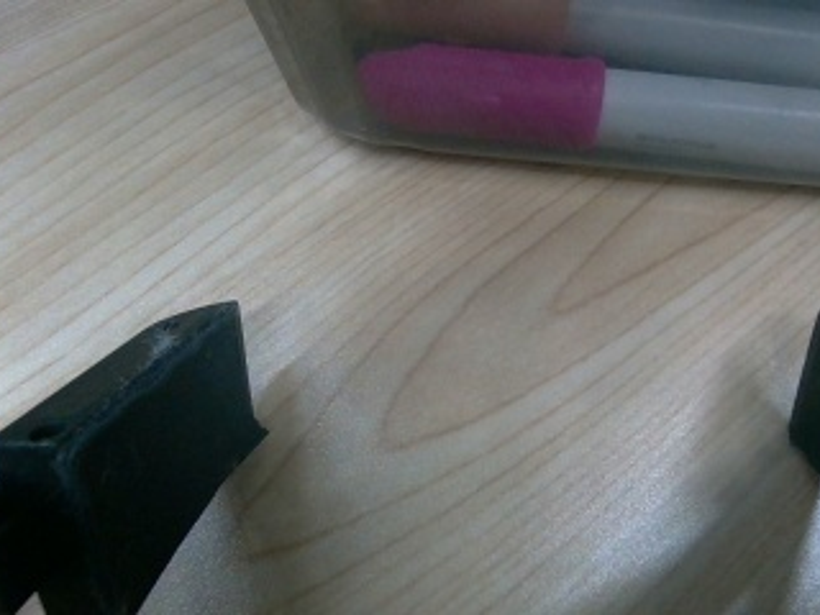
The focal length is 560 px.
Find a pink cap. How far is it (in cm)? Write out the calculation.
Location: (503, 96)
Edge pixels: (363, 84), (600, 106)
Span in pixels = sqrt((600 - 363)^2 + (106 - 84)^2) = 238 px
True span ≈ 4.5 cm
Distance from the camera = focal length * true span / span in pixels = 560 * 4.5 / 238 = 10.6 cm
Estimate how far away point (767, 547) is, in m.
0.092
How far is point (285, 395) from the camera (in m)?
0.101
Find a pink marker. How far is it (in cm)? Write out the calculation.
Location: (547, 101)
Edge pixels: (682, 158), (691, 79)
Span in pixels = sqrt((691 - 682)^2 + (158 - 79)^2) = 80 px
True span ≈ 1.4 cm
Distance from the camera = focal length * true span / span in pixels = 560 * 1.4 / 80 = 9.8 cm
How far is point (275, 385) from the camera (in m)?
0.102
